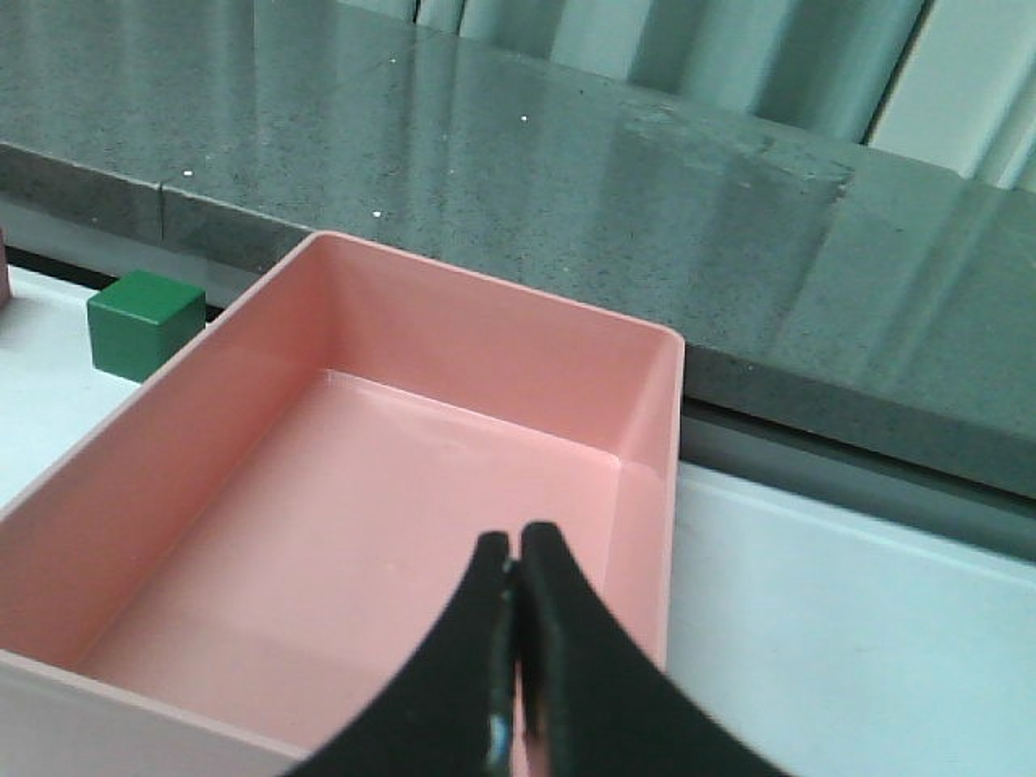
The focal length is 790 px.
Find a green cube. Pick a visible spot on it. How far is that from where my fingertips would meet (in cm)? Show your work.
Where the fingertips would meet: pixel (528, 586), depth ≈ 11.7 cm
Green cube: pixel (141, 319), depth ≈ 47.6 cm
Ahead = object depth - fingertip depth = 47.6 - 11.7 = 35.9 cm
Right of the fingertips ≈ -22.9 cm
Down from the fingertips ≈ -6.3 cm
Straight-line distance = √(ahead² + right² + down²) = √(35.9² + (-22.9)² + (-6.3)²) = 43.0 cm
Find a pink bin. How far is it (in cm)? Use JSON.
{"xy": [253, 541], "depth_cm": 41.4}
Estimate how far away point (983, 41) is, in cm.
91.9
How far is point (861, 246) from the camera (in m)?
0.706
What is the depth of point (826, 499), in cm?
54.9
